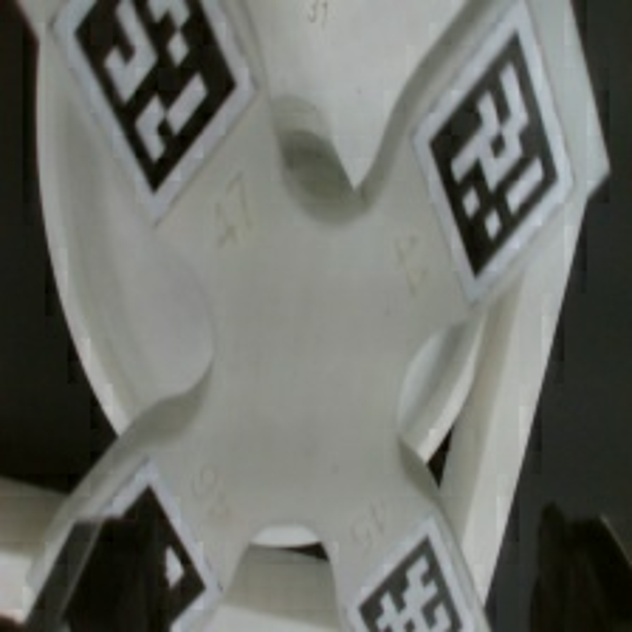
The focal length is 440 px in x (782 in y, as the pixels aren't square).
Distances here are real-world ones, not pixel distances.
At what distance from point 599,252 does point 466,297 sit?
0.176 metres

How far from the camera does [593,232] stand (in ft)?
0.739

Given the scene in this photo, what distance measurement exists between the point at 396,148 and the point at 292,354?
1.23 inches

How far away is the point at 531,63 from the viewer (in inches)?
3.31

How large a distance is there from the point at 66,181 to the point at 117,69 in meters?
0.129

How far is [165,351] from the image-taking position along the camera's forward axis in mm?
211

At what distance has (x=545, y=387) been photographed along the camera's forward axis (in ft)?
0.792

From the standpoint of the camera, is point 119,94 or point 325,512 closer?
point 119,94

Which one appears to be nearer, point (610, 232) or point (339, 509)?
point (339, 509)

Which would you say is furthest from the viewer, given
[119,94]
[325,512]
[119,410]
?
[119,410]

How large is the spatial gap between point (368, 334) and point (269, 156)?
0.094 feet

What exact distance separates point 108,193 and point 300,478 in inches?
5.48

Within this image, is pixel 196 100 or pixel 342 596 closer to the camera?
pixel 196 100

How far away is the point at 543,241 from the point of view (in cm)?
9.2

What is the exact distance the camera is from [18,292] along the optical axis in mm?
204

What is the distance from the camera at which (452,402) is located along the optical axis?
0.722 ft

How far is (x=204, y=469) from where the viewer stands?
3.76 inches

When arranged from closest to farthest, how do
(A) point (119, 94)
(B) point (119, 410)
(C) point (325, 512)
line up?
(A) point (119, 94), (C) point (325, 512), (B) point (119, 410)

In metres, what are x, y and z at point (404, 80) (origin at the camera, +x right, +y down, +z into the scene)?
(0.037, -0.057, 0.197)

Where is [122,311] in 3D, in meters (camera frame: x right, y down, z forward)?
(-0.091, 0.000, 0.205)

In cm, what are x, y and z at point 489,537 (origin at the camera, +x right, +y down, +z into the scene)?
(8.4, 6.3, 22.2)

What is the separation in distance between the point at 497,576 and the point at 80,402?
23.5 cm

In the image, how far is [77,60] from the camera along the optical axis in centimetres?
7.7
